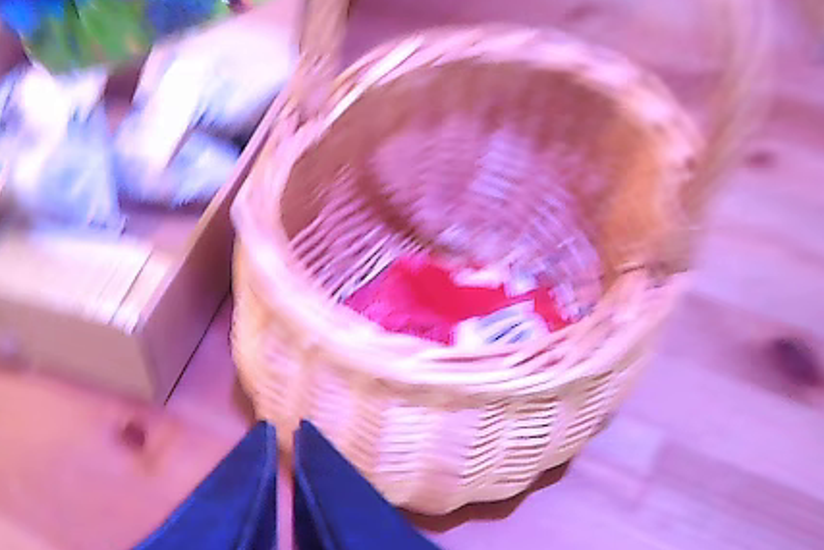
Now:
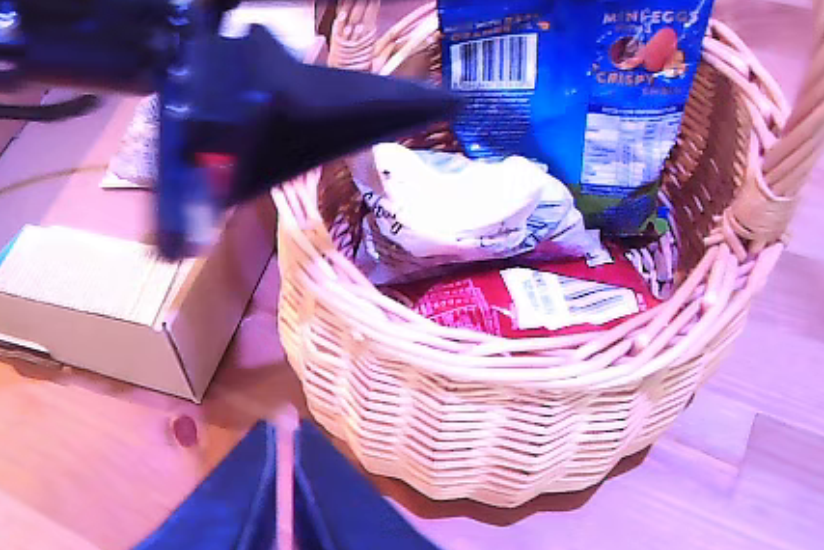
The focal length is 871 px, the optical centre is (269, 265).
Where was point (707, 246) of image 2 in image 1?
[621, 272]
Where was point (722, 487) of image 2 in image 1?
[631, 501]
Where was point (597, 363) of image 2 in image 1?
[524, 370]
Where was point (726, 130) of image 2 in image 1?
[645, 177]
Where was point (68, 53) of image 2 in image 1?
moved
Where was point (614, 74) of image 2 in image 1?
moved
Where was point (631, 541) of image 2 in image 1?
[549, 548]
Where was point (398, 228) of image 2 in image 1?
moved
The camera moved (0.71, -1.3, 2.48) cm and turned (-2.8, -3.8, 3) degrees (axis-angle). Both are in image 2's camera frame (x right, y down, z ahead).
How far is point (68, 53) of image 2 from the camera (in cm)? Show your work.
In image 1: it moved, so can't triangulate
Estimated depth ≈ 23.4 cm
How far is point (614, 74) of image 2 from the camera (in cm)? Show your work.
In image 1: it moved, so can't triangulate
Estimated depth ≈ 34.1 cm
